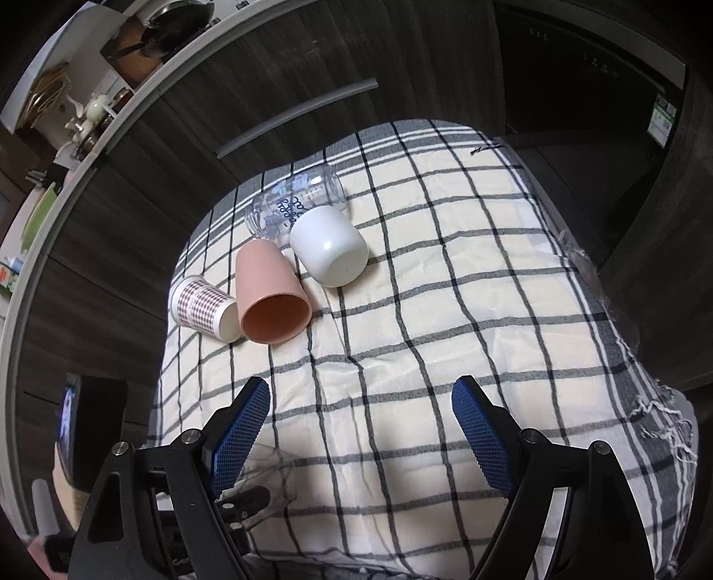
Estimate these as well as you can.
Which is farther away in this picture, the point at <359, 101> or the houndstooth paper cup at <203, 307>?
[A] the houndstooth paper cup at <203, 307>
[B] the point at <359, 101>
B

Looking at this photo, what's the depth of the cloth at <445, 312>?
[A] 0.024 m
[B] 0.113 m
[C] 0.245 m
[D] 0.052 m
C

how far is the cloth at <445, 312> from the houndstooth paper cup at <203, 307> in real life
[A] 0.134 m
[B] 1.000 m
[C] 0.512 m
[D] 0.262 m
D

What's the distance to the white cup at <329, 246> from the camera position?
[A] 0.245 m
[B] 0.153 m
A

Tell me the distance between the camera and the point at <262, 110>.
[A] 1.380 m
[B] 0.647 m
B

